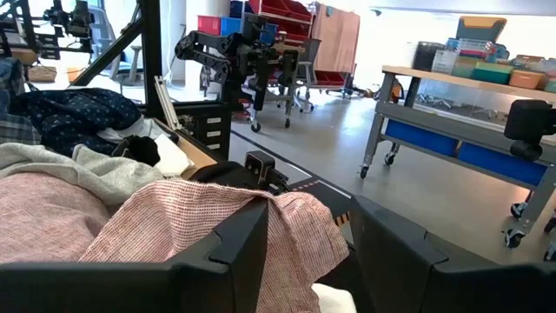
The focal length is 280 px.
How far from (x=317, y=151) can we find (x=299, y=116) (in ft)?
3.045

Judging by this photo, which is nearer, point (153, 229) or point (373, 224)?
point (373, 224)

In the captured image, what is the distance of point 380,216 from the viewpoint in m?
0.084

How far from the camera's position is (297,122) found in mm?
3132

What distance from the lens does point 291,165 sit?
2.197 metres

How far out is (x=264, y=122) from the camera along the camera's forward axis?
9.749 ft

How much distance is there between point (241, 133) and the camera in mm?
2635

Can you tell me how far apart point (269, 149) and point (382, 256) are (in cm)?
235.1

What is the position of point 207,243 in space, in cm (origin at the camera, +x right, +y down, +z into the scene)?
(-1.8, 2.0, 6.7)

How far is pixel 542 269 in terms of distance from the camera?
36 mm

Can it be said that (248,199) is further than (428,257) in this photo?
Yes

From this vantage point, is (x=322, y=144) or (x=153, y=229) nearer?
(x=153, y=229)

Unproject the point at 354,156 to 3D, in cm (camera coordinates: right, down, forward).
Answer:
(66.8, -3.2, 252.7)

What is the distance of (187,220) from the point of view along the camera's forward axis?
9.9 cm

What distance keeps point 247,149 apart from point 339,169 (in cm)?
76.8

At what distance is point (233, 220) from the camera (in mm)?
80
